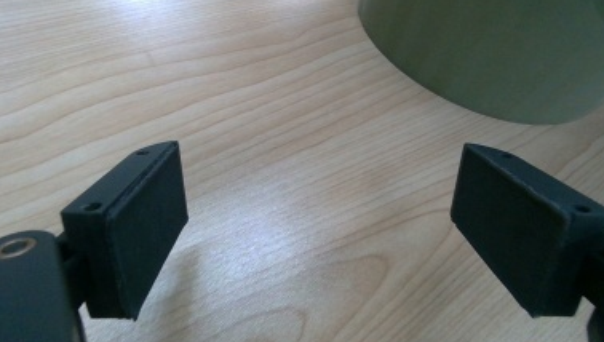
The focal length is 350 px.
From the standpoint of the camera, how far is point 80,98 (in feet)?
0.479

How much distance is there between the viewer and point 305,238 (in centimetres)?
12.7

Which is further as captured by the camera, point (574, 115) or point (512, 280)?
point (574, 115)

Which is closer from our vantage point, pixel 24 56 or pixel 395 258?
pixel 395 258

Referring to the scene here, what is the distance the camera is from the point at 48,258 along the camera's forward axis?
0.197ft

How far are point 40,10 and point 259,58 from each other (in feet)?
0.369

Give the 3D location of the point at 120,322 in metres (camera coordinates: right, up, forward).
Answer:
(-0.054, -0.045, 0.102)

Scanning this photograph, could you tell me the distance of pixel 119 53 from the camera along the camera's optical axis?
0.164 metres

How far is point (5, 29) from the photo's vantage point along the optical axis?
0.531ft

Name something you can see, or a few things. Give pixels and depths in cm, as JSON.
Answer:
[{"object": "bucket", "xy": [504, 45], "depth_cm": 15.1}]

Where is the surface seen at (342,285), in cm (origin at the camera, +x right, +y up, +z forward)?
(1.4, -3.9, 11.9)

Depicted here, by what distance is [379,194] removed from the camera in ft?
0.469

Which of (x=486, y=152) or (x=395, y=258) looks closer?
(x=486, y=152)

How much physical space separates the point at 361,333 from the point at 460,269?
0.047 metres

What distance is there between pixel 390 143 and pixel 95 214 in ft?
0.415

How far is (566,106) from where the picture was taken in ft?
0.566

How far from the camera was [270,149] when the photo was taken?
0.481 feet

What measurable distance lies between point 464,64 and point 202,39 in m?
0.132
